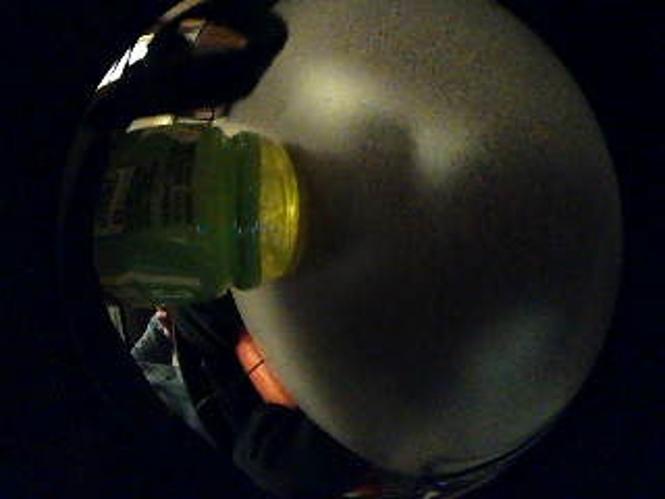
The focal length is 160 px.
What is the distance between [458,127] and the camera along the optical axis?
1.9cm
